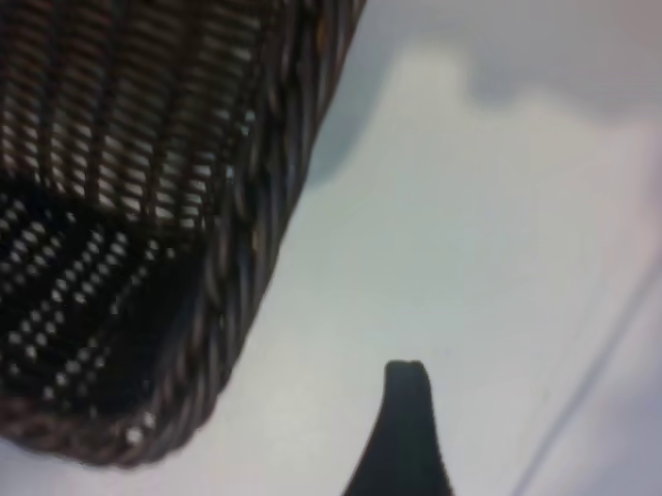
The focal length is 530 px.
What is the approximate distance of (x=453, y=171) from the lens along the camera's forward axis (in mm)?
280

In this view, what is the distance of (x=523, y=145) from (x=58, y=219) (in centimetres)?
25.3

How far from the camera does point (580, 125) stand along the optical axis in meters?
0.27

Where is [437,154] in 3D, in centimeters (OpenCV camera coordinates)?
(5.4, -4.3, 27.9)

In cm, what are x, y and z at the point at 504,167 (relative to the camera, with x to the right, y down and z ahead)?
(8.9, -3.6, 27.8)

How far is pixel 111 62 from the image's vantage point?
0.28 meters

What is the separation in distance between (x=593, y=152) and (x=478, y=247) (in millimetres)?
74

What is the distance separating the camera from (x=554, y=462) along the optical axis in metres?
0.30

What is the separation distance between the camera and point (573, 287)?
0.29 meters

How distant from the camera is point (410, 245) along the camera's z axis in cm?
28.8

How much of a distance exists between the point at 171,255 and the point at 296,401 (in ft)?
0.36

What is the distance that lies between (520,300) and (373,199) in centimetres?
9.7

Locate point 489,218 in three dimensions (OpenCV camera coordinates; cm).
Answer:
(8.3, -1.0, 28.3)

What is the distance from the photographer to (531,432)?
30.4cm

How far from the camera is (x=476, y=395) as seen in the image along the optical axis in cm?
30.3

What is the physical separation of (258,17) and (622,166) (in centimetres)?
20.0

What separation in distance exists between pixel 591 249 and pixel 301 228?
15.4cm

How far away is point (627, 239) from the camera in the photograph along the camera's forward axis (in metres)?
0.28
